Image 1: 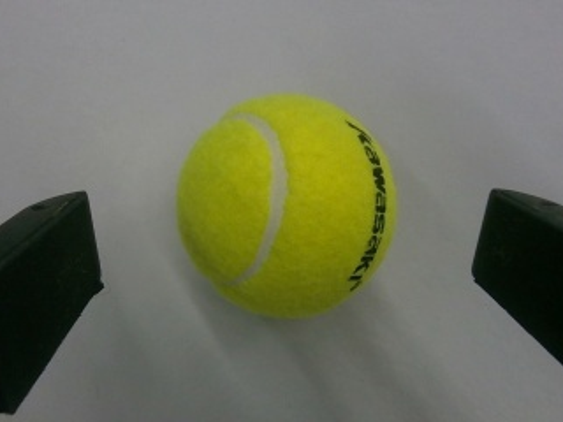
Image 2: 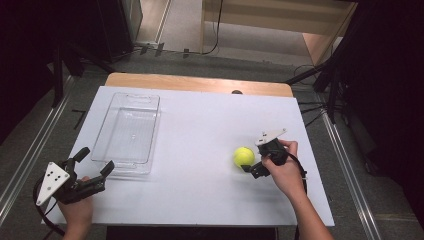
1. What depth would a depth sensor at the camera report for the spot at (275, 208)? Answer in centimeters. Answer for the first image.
9.2 cm
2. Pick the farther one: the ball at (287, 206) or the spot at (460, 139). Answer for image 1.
The spot at (460, 139)
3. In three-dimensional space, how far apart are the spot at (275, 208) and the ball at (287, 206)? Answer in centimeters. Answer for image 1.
0.3 cm
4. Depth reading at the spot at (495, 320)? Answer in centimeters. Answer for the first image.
14.7 cm
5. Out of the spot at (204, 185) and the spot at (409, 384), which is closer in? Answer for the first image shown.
The spot at (204, 185)
